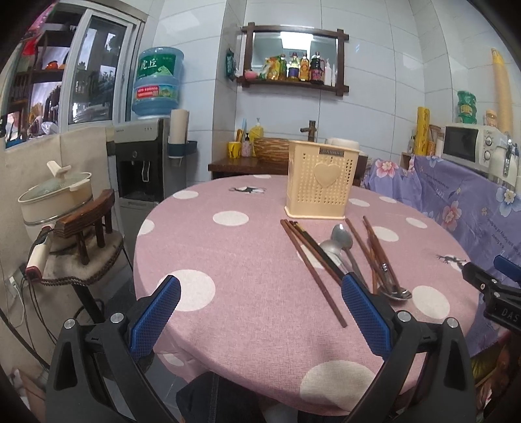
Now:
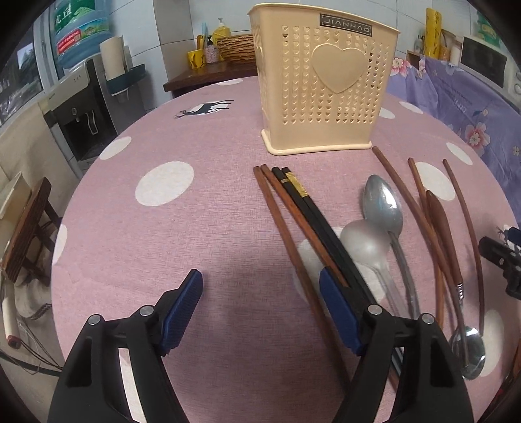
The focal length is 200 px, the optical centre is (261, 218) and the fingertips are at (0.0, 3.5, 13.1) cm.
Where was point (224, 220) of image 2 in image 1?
[266, 235]
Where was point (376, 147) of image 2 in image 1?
[347, 218]
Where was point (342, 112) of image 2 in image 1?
[327, 198]
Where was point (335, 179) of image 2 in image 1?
[320, 229]
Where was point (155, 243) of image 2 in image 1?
[230, 238]
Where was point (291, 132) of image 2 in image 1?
[301, 207]
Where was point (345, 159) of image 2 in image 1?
[327, 223]
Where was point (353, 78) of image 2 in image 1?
[333, 179]
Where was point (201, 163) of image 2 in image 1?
[252, 215]
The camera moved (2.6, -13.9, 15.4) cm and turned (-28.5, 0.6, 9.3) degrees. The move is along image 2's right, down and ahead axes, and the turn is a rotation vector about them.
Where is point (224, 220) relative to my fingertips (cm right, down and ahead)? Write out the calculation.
Match in image 1: (266, 235)
Lens distortion: small
With the camera's turn undone = (266, 235) rotated by (28.5, -0.6, -9.3) degrees = (258, 130)
Shift in y = 130 - 220 = -90 px
Pixels from centre = 130 - 218 = -88 px
Depth = (focal length × move down - pixels from centre × move ahead) / shift = (200 × (-13.9) - (-88) × 15.4) / (-90) = (-2780 - (-1355.2)) / (-90) = -1424.8 / (-90) = 15.8 cm
Right of the camera = (x - centre x) × depth / focal length = (224 - 261) × 15.8 / 200 = -2.9 cm
Down from the camera = (y - centre y) × depth / focal length = (220 - 218) × 15.8 / 200 = 0.2 cm
Offset = (right, down, depth) - fingertips = (-2.9, 0.2, 15.8) - (0.0, 3.5, 13.1) = (-2.9, -3.3, 2.7) cm
Would closing now pinch that exact spot? no
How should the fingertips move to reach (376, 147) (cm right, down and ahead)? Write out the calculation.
Match in image 1: (347, 218)
Lens distortion: too large to triangulate
Estimated depth ≈ 20.6 cm
Right of the camera ≈ 14.2 cm
Down from the camera ≈ -8.8 cm
Offset = (right, down, depth) - fingertips = (14.2, -8.8, 20.6) - (0.0, 3.5, 13.1) = (14.2, -12.3, 7.5) cm
Would closing now pinch that exact spot? no
